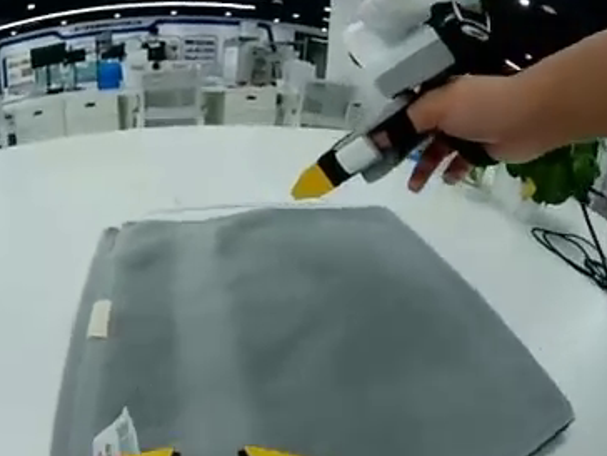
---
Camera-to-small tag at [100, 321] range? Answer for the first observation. 224 millimeters
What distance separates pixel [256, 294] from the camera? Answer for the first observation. 286 millimeters
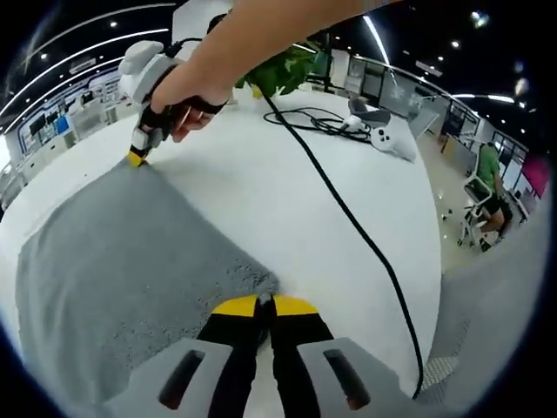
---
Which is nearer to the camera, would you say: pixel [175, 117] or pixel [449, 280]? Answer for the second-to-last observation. pixel [449, 280]
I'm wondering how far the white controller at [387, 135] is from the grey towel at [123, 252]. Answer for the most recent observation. 540 millimeters
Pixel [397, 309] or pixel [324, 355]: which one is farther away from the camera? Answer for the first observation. pixel [397, 309]
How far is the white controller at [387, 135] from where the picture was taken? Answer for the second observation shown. 365 millimeters
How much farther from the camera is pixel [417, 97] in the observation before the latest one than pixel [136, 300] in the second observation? 134 millimeters
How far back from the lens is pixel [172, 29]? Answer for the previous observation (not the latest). 5564 millimeters
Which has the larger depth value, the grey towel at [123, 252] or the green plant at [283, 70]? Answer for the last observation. the green plant
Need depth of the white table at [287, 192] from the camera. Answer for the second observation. 226 millimeters
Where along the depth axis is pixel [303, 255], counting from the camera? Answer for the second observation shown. 161 millimeters
